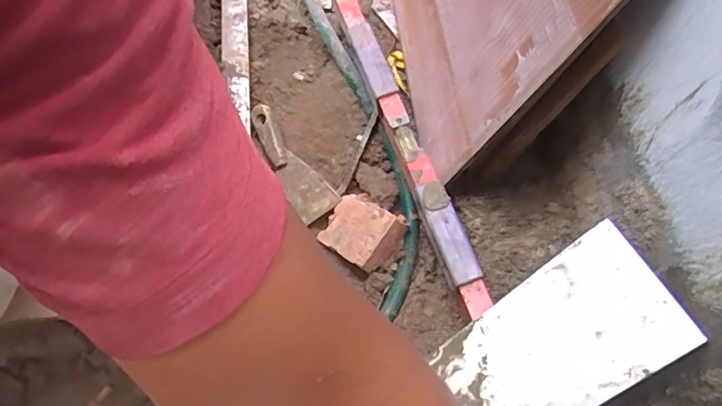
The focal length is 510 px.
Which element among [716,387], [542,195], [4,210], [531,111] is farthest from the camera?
[542,195]

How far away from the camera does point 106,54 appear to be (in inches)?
5.22

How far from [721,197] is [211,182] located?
0.317 metres

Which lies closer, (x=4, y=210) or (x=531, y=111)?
(x=4, y=210)

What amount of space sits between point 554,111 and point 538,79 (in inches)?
2.58

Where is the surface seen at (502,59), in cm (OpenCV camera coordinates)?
(13.4, -13.6, 47.7)

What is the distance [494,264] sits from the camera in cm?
53.5

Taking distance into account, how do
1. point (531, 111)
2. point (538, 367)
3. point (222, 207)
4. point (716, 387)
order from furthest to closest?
1. point (531, 111)
2. point (538, 367)
3. point (716, 387)
4. point (222, 207)

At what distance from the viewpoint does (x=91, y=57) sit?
0.130 m

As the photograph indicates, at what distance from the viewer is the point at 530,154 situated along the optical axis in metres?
0.584

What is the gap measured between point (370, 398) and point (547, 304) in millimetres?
268

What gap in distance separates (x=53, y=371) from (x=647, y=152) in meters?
0.575

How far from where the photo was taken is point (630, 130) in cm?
40.8

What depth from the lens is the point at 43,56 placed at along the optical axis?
0.409 ft

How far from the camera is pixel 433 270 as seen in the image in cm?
55.0

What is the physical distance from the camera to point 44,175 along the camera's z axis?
133 millimetres

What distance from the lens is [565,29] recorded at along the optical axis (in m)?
0.400

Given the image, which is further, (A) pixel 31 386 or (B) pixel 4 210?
(A) pixel 31 386

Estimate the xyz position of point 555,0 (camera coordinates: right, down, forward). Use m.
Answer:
(0.161, -0.168, 0.415)

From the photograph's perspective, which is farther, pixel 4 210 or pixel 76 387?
pixel 76 387

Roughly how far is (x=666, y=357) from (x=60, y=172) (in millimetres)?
372

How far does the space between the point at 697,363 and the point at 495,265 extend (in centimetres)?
21.4

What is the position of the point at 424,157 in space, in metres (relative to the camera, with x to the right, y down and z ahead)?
(0.069, -0.049, 0.547)
